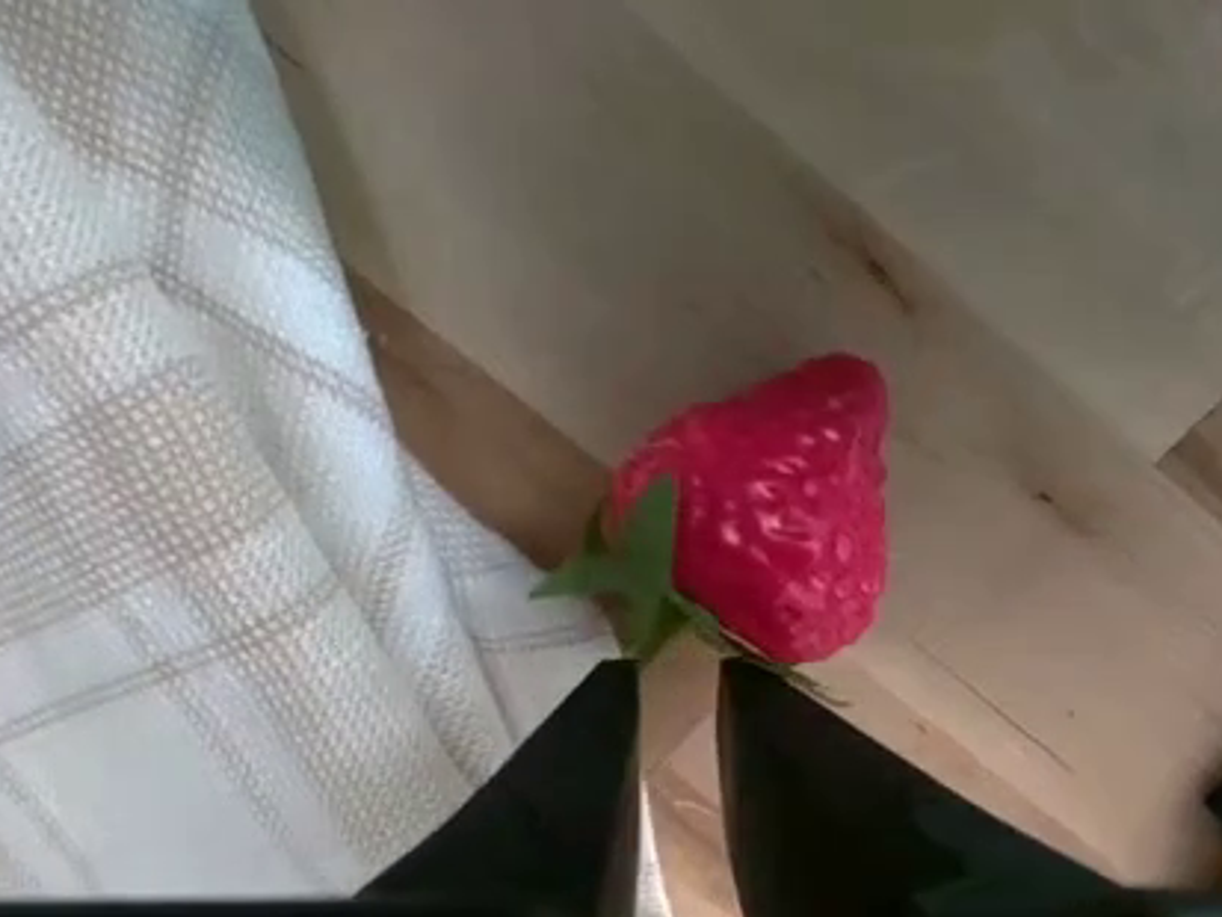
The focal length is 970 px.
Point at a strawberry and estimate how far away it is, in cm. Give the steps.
Pixel: (738, 536)
Opposite edges: (602, 510), (883, 510)
Apparent size = 883 − 602 = 281 px
True size ≈ 3.1 cm
Distance = focal length × true size / apparent size = 970 × 3.1 / 281 = 10.7 cm
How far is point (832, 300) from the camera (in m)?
0.12
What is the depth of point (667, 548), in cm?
10.5
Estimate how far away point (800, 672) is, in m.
0.13
